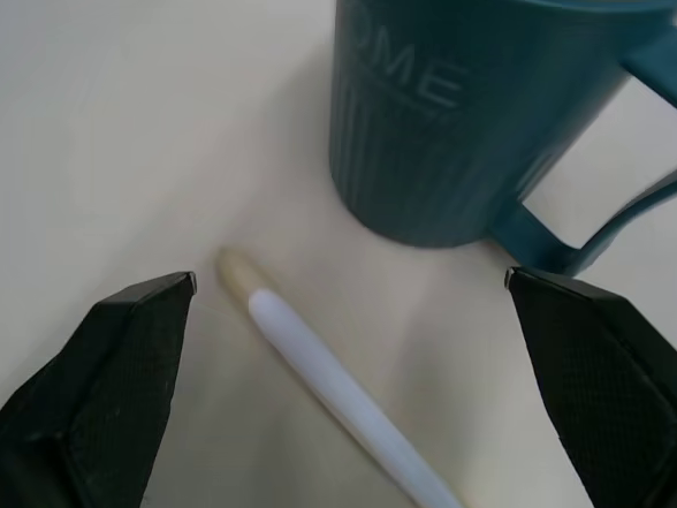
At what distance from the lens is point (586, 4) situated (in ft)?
0.245

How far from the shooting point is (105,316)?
0.229 ft

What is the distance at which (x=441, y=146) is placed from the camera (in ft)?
0.356

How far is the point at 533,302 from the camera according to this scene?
0.093m

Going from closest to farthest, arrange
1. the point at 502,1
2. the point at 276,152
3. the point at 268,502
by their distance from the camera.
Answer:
the point at 502,1
the point at 268,502
the point at 276,152

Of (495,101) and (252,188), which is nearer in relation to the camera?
(495,101)

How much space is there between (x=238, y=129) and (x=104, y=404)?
133 mm

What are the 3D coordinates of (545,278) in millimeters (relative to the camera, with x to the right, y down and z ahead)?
(41, 5, 90)

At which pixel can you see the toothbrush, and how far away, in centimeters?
[341, 395], 13.2 centimeters

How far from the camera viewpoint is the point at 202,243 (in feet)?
0.498

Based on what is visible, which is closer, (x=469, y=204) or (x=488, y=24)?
(x=488, y=24)

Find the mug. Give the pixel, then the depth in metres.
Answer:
(478,119), 0.098 metres

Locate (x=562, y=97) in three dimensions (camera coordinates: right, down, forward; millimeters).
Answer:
(46, -33, 93)

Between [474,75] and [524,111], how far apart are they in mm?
15

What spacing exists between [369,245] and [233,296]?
0.048 meters

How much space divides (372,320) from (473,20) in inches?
3.58

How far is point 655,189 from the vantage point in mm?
105

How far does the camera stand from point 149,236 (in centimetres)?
15.2

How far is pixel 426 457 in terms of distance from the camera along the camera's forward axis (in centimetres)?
12.7
